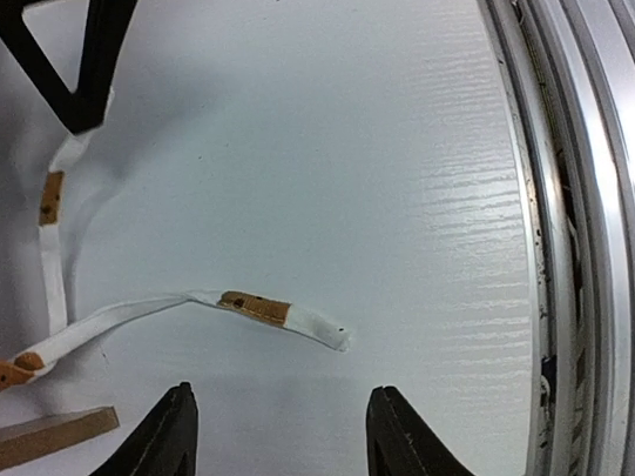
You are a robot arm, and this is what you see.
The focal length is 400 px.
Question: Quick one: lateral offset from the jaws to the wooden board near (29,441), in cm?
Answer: left by 11.8 centimetres

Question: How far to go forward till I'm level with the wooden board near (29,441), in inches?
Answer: approx. 0.5 inches

